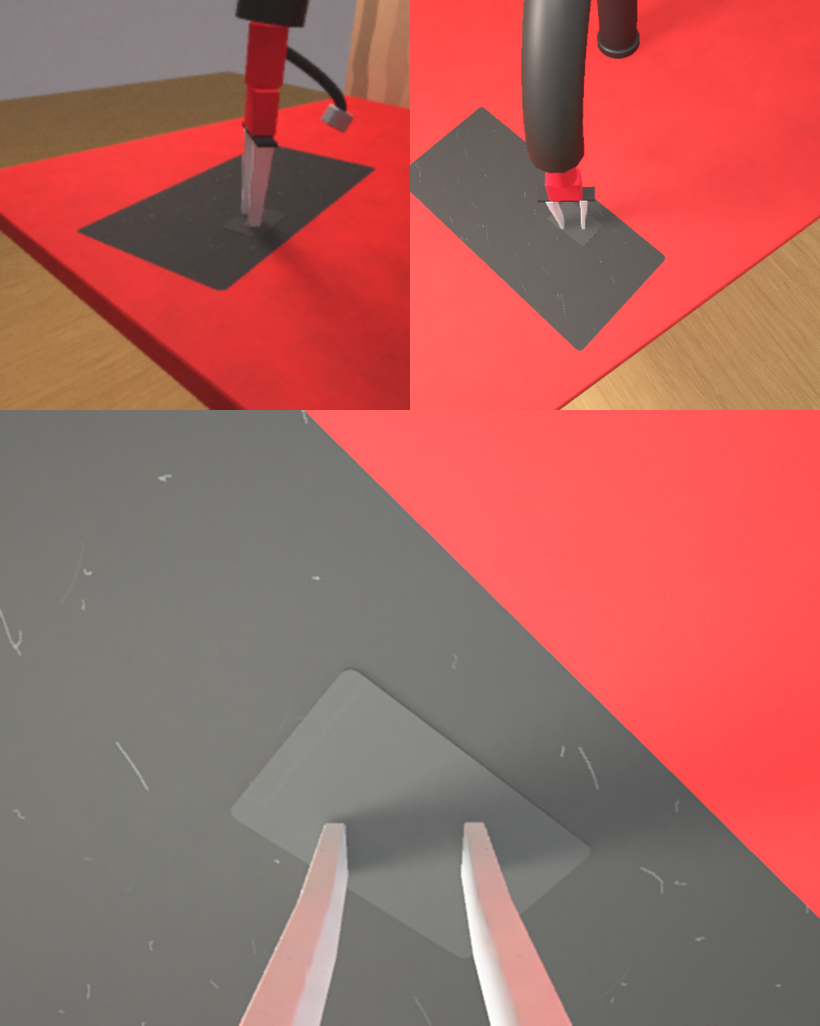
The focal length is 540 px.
Estimate the distance from the camera to the card near (x=401, y=810).
A) 14.5 centimetres
B) 43.0 centimetres
C) 25.0 centimetres
D) 73.9 centimetres
A

How far away does the spot at (x=223, y=479) sit from the point where this was shot?
A) 23.1 centimetres
B) 11.3 centimetres
C) 47.2 centimetres
B

nearer the camera? the spot at (x=807, y=778) or the spot at (x=654, y=521)
A) the spot at (x=654, y=521)
B) the spot at (x=807, y=778)
A

Between the spot at (x=469, y=724) and the spot at (x=428, y=448), which is nearer the lens?
A) the spot at (x=469, y=724)
B) the spot at (x=428, y=448)
B

Where along the depth axis is the spot at (x=451, y=541), counting from the camera?
A) 6.1 centimetres
B) 11.9 centimetres
C) 23.2 centimetres
D) 45.3 centimetres
B

